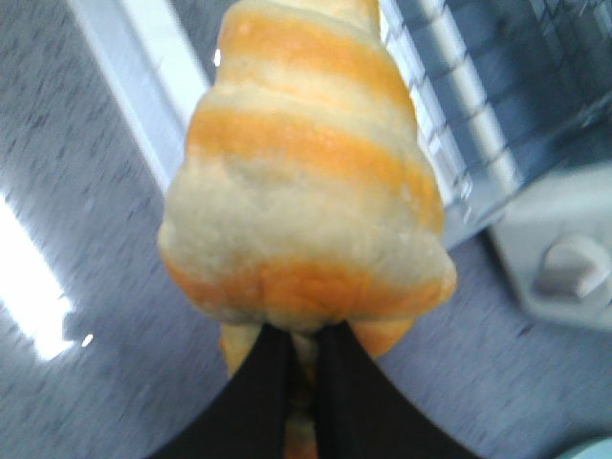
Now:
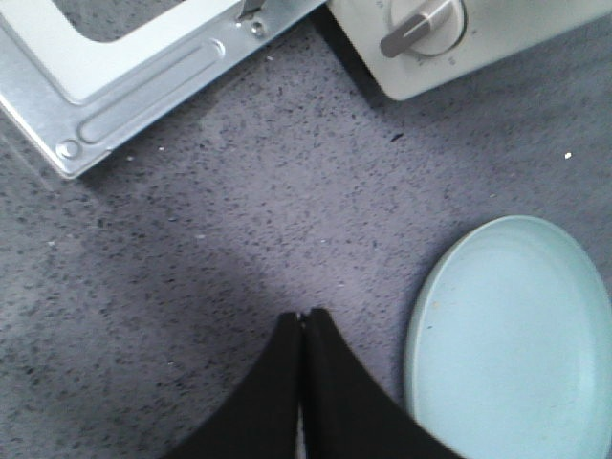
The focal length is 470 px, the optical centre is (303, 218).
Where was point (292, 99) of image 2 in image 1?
hidden
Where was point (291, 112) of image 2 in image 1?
hidden
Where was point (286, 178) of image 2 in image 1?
[414, 358]
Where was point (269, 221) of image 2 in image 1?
hidden
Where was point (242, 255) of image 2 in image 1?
hidden
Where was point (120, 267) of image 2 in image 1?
hidden
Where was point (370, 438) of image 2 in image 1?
on the gripper
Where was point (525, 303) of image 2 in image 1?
out of view
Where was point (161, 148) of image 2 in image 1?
hidden
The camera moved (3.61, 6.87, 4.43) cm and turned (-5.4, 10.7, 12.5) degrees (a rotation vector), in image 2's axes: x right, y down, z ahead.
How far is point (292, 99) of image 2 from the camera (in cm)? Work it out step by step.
Same point in image 1: hidden, so can't triangulate
Depth by eye ≈ 26.3 cm
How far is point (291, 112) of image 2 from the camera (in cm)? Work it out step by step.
Same point in image 1: hidden, so can't triangulate
Depth by eye ≈ 26.2 cm
